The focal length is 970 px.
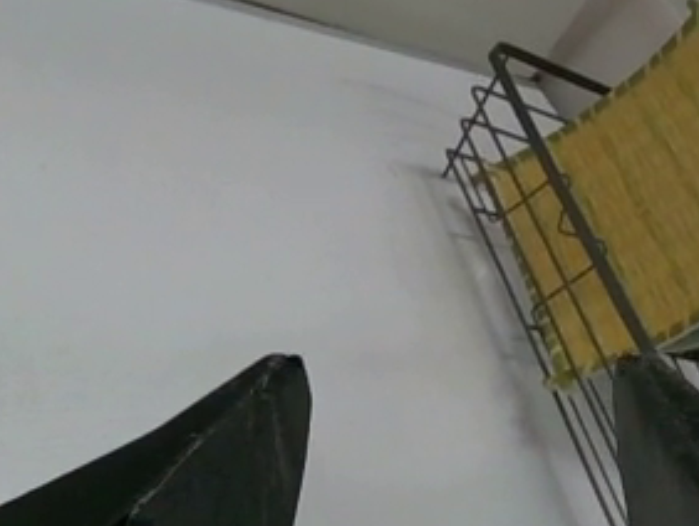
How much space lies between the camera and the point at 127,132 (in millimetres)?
581

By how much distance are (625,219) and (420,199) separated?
15.6 cm

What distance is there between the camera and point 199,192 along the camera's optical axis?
58.2 cm

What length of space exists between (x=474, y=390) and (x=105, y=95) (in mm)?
281

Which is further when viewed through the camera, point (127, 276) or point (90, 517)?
point (127, 276)

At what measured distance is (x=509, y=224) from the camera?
687 millimetres

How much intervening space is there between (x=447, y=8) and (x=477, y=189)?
0.247m

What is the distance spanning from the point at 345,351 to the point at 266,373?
0.425m

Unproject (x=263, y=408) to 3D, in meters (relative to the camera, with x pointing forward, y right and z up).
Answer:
(0.126, -0.010, -0.018)

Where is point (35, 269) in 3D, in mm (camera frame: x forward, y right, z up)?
(480, -145, -3)

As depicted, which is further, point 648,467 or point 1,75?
point 1,75

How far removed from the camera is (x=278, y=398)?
5.30 inches

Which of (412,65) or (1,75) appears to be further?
(412,65)

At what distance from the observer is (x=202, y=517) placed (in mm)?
102

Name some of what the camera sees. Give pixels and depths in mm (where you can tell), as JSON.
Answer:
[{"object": "rack", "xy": [539, 189]}, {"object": "square yellow plate", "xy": [675, 189], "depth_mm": 613}]

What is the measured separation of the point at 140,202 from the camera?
548mm

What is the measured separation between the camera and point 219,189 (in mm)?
593

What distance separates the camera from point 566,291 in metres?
0.629
